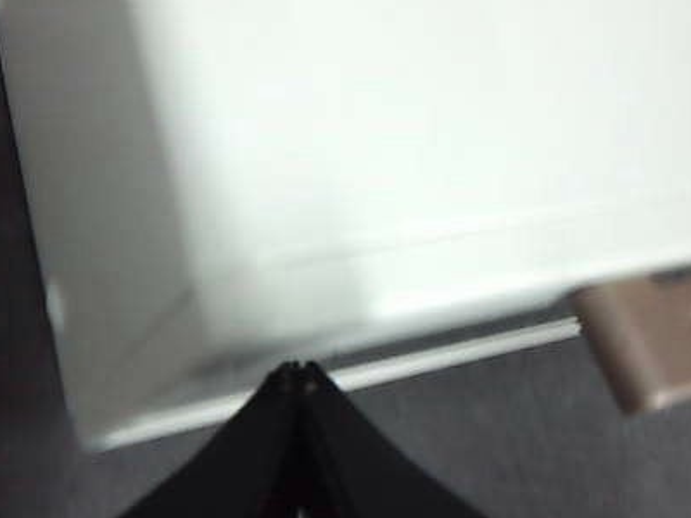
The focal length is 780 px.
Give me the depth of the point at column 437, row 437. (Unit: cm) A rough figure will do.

Depth: 36 centimetres.

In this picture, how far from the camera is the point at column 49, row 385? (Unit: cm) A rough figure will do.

Close to 30 centimetres.

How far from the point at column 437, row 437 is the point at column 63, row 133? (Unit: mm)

223 millimetres or so.

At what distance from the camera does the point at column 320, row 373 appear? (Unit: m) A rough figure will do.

About 0.12 metres.

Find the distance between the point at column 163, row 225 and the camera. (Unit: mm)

Somewhere near 140 millimetres.

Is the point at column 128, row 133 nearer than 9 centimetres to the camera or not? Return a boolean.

false

